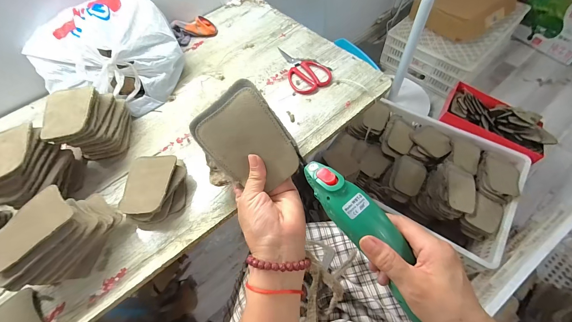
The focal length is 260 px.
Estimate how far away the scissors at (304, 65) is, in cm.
63.6
